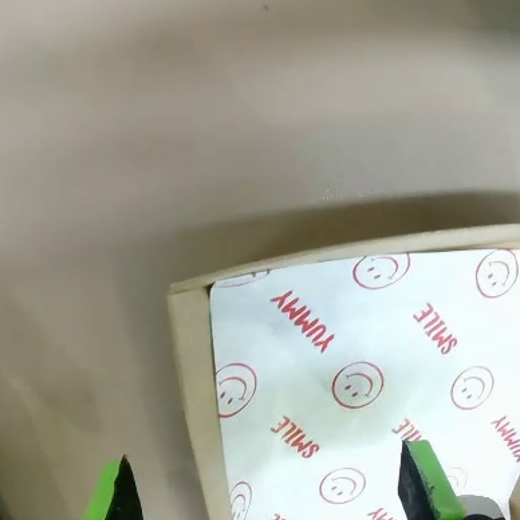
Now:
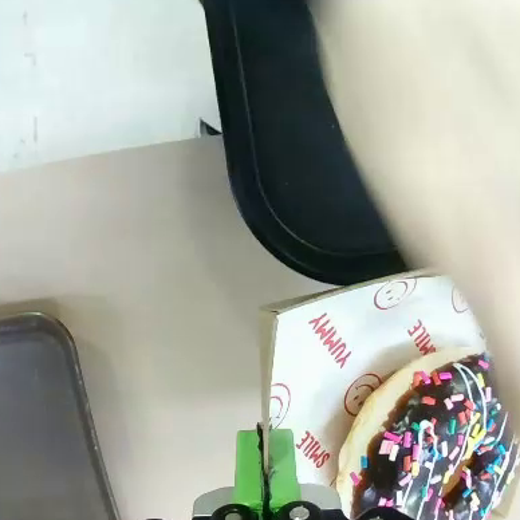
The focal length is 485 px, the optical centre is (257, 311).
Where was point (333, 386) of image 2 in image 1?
moved
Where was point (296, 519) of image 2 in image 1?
on the gripper
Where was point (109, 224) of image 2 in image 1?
out of view
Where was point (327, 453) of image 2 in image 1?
moved
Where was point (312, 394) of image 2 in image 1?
moved
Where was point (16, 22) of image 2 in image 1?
out of view
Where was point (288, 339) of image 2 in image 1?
moved
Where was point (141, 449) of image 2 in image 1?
out of view
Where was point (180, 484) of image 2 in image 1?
out of view
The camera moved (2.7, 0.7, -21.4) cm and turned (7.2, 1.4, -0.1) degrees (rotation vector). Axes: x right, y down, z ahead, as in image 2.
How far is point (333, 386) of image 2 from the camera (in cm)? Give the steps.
Same point in image 1: it moved, so can't triangulate
Depth ≈ 15.1 cm
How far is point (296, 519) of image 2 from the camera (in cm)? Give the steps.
Same point in image 1: it moves with the camera, so can't triangulate
Depth ≈ 10.2 cm
